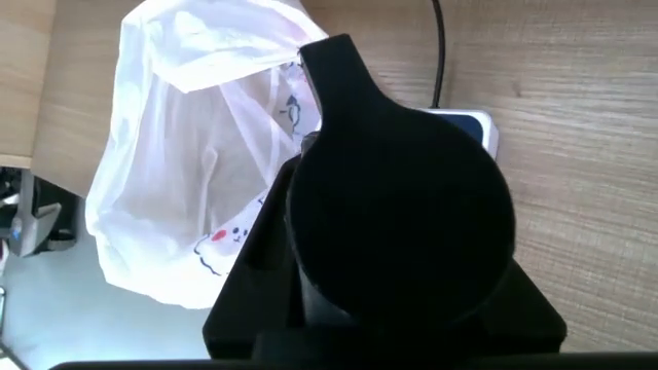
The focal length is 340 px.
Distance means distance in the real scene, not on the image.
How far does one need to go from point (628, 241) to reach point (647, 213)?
0.067ft

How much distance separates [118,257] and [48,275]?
2.465 meters

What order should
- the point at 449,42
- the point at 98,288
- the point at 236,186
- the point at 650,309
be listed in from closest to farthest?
the point at 650,309 → the point at 449,42 → the point at 236,186 → the point at 98,288

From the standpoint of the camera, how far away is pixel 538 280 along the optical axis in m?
0.236

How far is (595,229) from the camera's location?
222 millimetres

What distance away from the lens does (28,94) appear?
0.592 metres

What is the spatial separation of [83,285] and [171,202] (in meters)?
2.067

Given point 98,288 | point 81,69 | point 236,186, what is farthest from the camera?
point 98,288

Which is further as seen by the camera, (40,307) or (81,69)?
(40,307)

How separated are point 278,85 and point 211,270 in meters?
0.192

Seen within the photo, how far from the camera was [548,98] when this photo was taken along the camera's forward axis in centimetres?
24.0

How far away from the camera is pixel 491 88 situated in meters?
0.258

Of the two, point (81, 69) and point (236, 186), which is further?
point (81, 69)

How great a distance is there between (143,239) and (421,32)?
34.6 centimetres

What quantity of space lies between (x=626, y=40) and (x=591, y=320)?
18.8 cm

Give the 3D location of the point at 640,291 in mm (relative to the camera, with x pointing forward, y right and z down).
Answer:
(210, 198, 69)

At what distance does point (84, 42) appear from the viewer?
54.7 centimetres

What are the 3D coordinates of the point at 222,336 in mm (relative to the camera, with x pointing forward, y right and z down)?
(67, -21, 31)

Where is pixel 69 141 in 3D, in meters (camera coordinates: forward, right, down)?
(0.552, -0.432, -0.069)

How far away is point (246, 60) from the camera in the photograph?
267 millimetres

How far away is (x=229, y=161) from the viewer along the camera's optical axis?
1.212 feet

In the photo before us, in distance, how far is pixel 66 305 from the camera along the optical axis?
2006 millimetres

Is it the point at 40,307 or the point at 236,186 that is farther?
the point at 40,307
